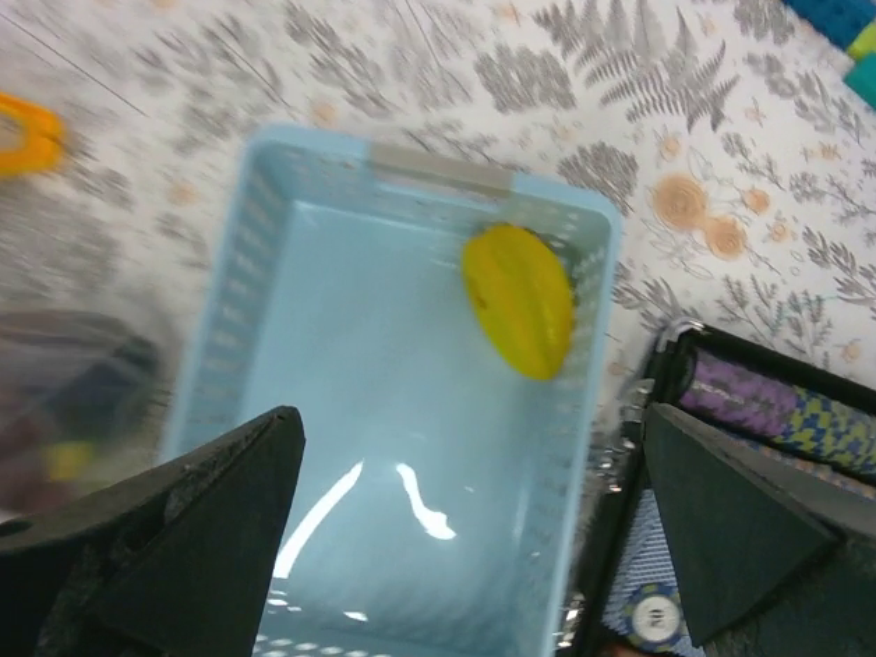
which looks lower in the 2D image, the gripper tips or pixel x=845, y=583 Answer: In the 2D image, pixel x=845, y=583 appears lower than the gripper tips.
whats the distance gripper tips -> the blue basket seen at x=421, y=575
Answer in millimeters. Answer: 269 mm from the fingertips.
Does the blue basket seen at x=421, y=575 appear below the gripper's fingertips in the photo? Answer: Yes.
